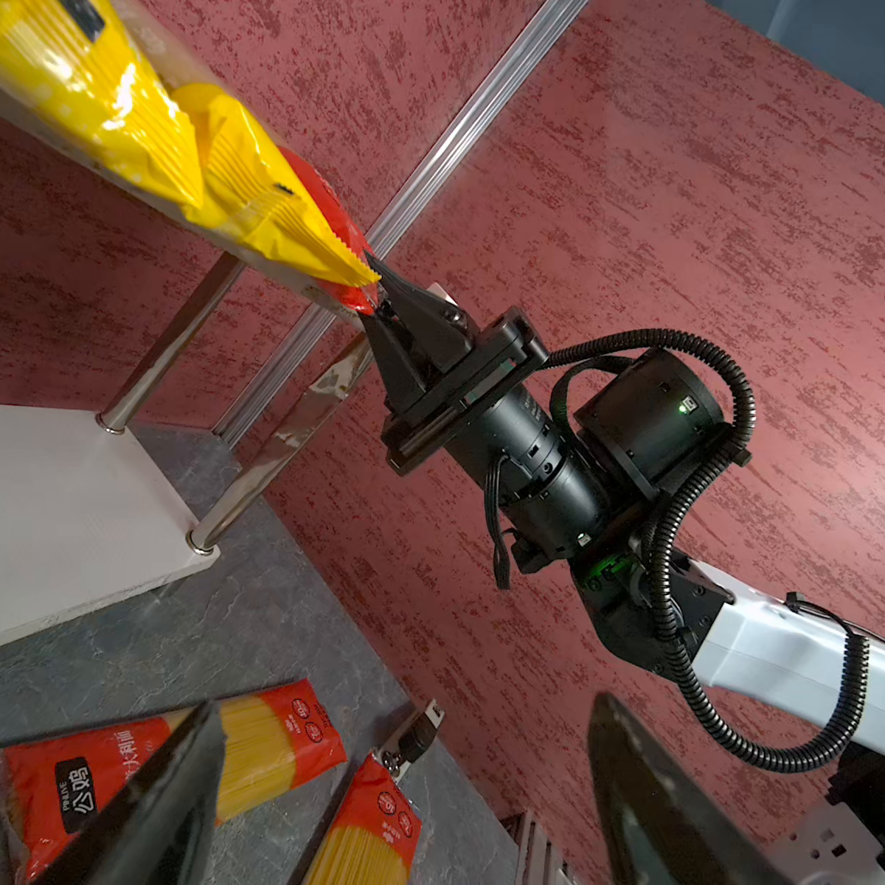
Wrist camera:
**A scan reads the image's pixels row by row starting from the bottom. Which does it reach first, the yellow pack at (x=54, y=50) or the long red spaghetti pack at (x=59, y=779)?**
the long red spaghetti pack

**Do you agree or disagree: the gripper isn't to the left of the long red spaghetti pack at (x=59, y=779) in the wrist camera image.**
agree

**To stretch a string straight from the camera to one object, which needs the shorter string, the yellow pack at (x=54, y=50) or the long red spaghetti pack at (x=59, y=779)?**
the yellow pack

